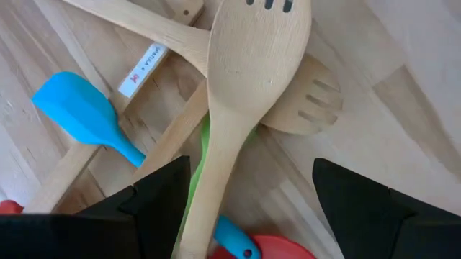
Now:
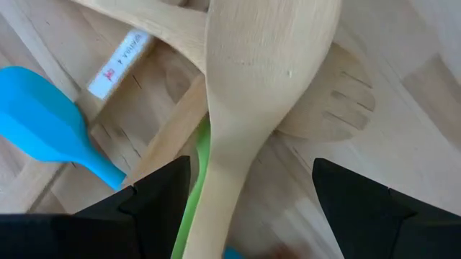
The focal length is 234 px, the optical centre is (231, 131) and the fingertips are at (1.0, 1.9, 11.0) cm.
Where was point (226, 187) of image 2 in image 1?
[220, 169]
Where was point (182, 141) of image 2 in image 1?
[189, 131]
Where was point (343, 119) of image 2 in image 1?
[315, 116]
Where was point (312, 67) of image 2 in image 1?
[288, 76]
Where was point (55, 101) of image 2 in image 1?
[95, 98]
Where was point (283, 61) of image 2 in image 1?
[266, 71]
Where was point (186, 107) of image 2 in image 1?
[194, 105]
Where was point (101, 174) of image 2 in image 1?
[126, 154]
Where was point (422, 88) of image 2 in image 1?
[389, 92]
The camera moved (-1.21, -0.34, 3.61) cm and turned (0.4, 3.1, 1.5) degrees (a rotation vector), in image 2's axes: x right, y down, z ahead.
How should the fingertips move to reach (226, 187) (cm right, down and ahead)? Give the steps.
In image 1: (220, 169)
Lens distortion: small
Corrected for the turn = (220, 169) rotated by (-0.4, -3.1, -1.5) degrees = (208, 171)
Parallax in x = 208 - 226 = -18 px
Pixels from centre = 208 - 231 = -23 px
Depth = (focal length * move right - pixels from centre * move ahead) / parallax = (234 * (-1.21) - (-23) * 3.61) / (-18) = (-283.14 - (-83.03)) / (-18) = -200.11 / (-18) = 11.1 cm
Right of the camera = (x - centre x) * depth / focal length = (226 - 231) * 11.1 / 234 = -0.2 cm
Down from the camera = (y - centre y) * depth / focal length = (187 - 131) * 11.1 / 234 = 2.7 cm
Offset = (right, down, depth) - fingertips = (-0.2, 2.7, 11.1) - (1.0, 1.9, 11.0) = (-1.2, 0.8, 0.1) cm
Would closing now pinch that exact spot? yes
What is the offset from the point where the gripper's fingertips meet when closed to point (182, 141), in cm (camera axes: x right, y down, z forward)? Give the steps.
In image 1: (189, 131)
Lens distortion: small
Corrected for the turn = (189, 131) rotated by (-0.4, -3.1, -1.5) degrees = (176, 134)
Parallax in y = 134 - 141 = -7 px, too small to triangulate
Estimated depth: about 12.9 cm
Right of the camera = (x - centre x) * depth / focal length = (182 - 231) * 12.9 / 234 = -2.7 cm
Down from the camera = (y - centre y) * depth / focal length = (141 - 131) * 12.9 / 234 = 0.6 cm
Offset = (right, down, depth) - fingertips = (-2.7, 0.6, 12.9) - (1.0, 1.9, 11.0) = (-3.7, -1.3, 1.9) cm
Would closing now pinch that exact spot? no
